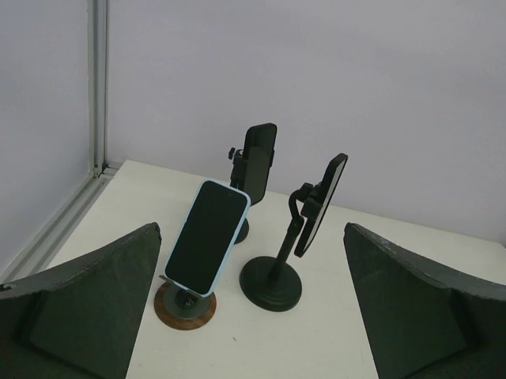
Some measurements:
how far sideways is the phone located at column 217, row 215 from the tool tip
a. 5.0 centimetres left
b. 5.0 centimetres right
a
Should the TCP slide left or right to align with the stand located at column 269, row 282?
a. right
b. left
a
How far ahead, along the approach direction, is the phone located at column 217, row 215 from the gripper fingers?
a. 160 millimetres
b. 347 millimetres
a
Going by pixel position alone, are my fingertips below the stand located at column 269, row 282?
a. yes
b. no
b
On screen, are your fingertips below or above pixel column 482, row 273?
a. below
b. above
b
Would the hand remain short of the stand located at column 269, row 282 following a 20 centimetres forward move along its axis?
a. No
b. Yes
a
